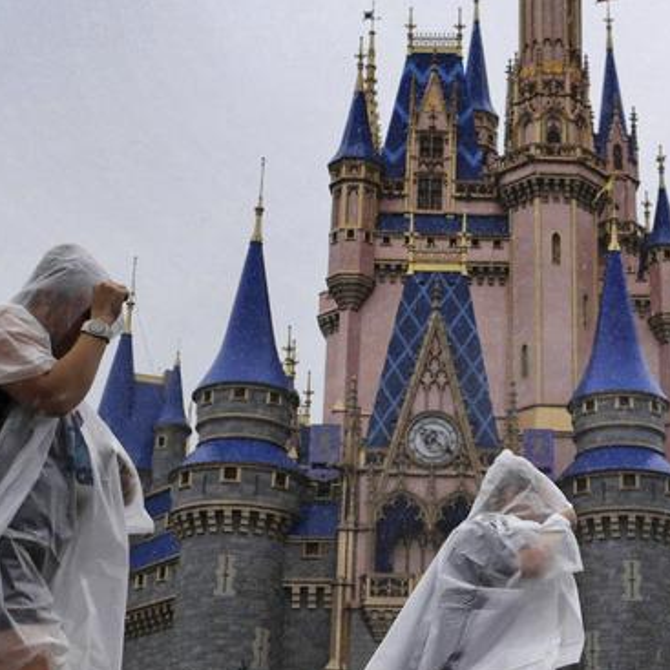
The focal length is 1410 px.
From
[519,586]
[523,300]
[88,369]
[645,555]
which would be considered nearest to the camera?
[88,369]

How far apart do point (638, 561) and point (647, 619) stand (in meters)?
1.57

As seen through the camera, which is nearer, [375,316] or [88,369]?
[88,369]

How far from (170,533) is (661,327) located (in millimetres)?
19286

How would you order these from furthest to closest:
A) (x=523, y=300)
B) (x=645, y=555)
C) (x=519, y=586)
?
(x=523, y=300) > (x=645, y=555) > (x=519, y=586)

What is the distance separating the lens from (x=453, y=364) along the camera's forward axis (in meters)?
41.2

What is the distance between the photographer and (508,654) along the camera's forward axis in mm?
5149

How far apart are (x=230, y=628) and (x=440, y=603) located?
3166cm

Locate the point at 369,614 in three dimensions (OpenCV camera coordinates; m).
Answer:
(0.89, 7.14, 36.16)

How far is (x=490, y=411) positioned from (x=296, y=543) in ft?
22.8

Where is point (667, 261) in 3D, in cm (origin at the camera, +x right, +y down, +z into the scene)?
(1196, -264, 5012)

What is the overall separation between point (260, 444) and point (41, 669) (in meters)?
34.8

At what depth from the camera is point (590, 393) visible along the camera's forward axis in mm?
39285

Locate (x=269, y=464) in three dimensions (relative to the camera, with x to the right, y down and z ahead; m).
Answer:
(-1.74, 3.47, 38.18)

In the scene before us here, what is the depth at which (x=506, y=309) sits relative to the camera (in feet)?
151

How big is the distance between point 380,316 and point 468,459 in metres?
9.00

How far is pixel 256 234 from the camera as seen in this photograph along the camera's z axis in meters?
43.1

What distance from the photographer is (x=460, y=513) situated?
126 ft

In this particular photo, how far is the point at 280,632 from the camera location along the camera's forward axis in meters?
37.0

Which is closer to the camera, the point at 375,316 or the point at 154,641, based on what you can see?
the point at 154,641

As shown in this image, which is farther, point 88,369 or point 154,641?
point 154,641

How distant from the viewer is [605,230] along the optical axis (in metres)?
48.9

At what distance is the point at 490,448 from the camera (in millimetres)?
39708
